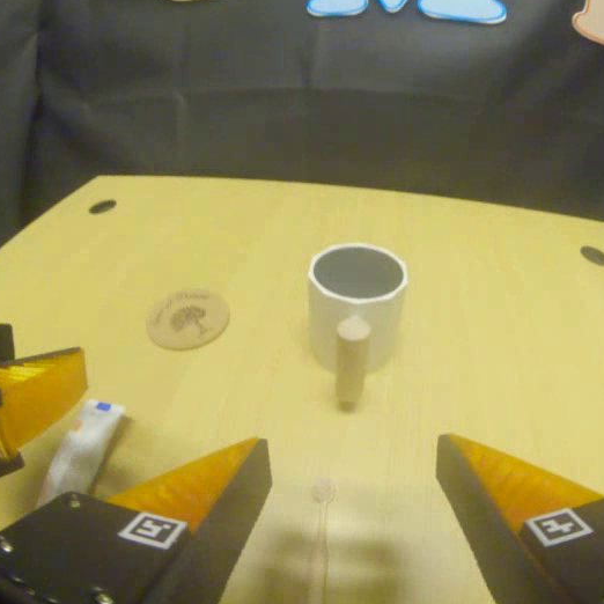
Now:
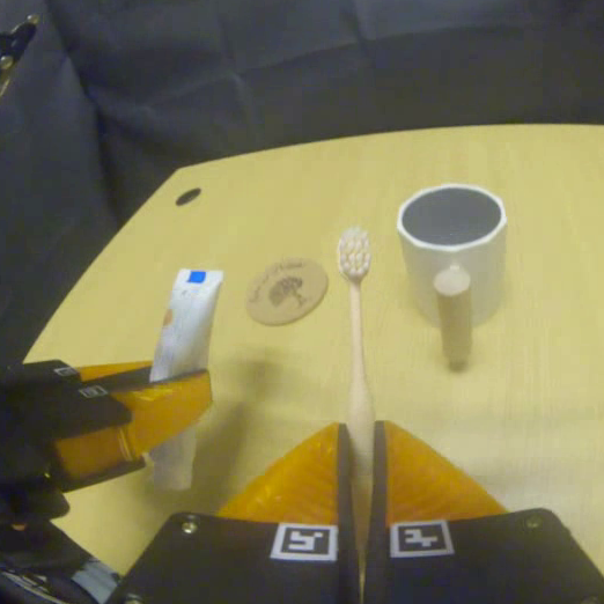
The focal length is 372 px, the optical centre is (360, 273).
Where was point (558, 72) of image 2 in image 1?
[481, 150]
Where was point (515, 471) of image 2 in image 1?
[401, 505]
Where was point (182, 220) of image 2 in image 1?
[92, 229]
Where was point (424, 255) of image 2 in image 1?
[329, 303]
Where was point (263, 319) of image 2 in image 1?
[162, 343]
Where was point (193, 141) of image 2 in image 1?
[120, 152]
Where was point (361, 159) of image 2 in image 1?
[276, 202]
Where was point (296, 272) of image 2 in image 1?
[200, 302]
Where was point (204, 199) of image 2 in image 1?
[117, 212]
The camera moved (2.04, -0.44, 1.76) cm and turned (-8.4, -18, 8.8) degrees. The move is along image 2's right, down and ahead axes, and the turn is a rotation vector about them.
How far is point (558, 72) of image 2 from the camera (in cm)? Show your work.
Same point in image 1: (481, 150)
Lens distortion: too large to triangulate
Depth ≈ 46.3 cm
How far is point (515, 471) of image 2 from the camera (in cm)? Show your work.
Same point in image 1: (401, 505)
Lens distortion: too large to triangulate
Depth ≈ 18.8 cm
